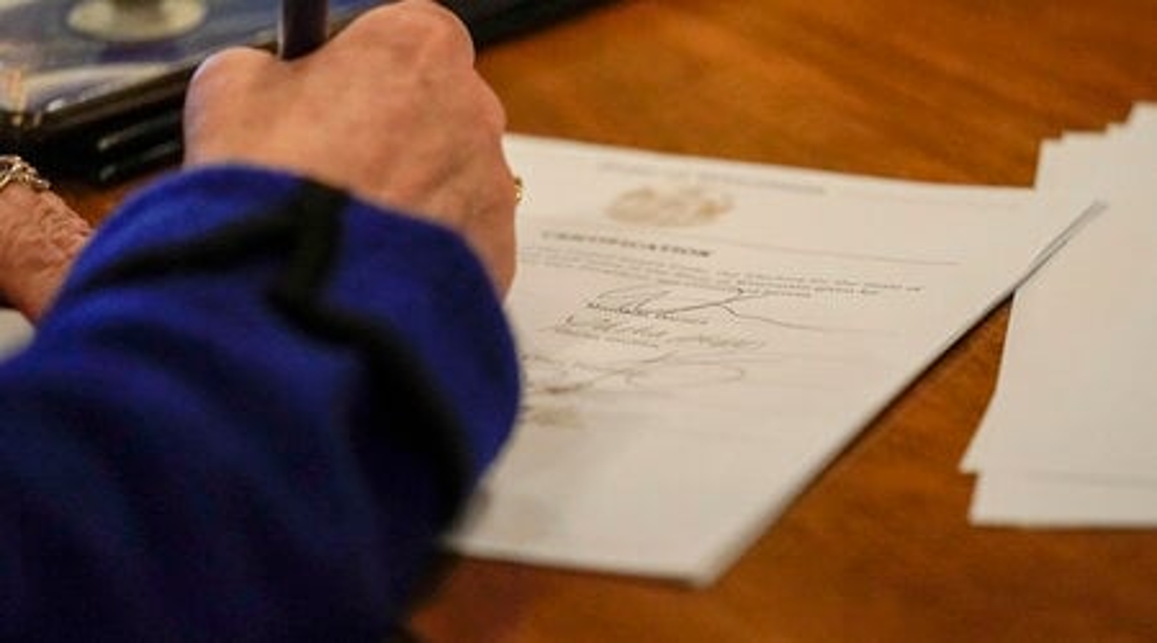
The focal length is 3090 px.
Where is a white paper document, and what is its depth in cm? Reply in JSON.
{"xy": [718, 343], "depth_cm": 75.4}
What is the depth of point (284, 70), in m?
0.734
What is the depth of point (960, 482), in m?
0.708
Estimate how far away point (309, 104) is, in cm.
71.4
